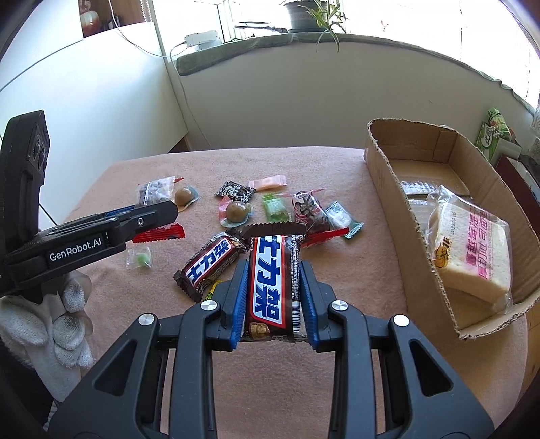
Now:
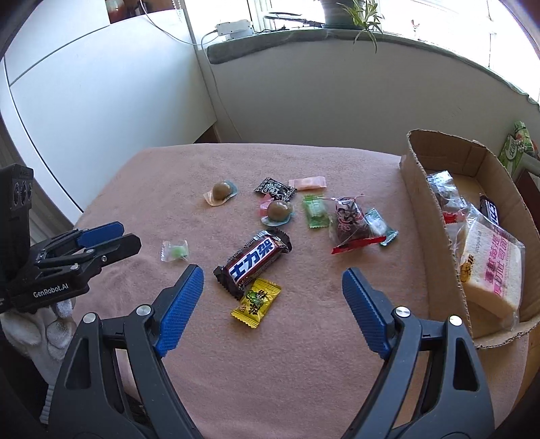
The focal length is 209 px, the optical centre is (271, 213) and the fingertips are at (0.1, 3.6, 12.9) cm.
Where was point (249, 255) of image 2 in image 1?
[205, 257]
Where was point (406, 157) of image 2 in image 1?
[368, 148]
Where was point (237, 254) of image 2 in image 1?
[194, 256]
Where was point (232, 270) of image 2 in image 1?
[189, 272]
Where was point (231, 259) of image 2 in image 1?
[188, 262]
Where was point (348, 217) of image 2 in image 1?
[304, 210]
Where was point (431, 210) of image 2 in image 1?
[395, 195]
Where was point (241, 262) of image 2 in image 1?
[198, 264]
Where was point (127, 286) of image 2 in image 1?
[97, 296]
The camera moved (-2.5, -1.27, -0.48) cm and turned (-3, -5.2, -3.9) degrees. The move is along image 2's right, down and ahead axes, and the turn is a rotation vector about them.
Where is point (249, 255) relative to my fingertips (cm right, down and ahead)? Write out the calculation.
Match in image 1: (205, 257)
Lens distortion: too large to triangulate
Depth ~ 19.3 cm
Right of the camera = (x - centre x) * depth / focal length = (249 - 271) * 19.3 / 209 = -2.0 cm
Down from the camera = (y - centre y) * depth / focal length = (255 - 213) * 19.3 / 209 = 3.9 cm
Offset = (right, down, depth) - fingertips = (-2.0, 3.9, 19.3) - (0.1, 3.6, 12.9) = (-2.1, 0.3, 6.4) cm
Between the fingers? no
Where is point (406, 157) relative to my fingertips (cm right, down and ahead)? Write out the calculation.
Match in image 1: (368, 148)
Lens distortion: too large to triangulate
Depth ~ 21.5 cm
Right of the camera ~ 16.9 cm
Down from the camera ~ -7.0 cm
Offset = (right, down, depth) - fingertips = (16.9, -7.0, 21.5) - (0.1, 3.6, 12.9) = (16.8, -10.6, 8.6) cm
Between the fingers? no
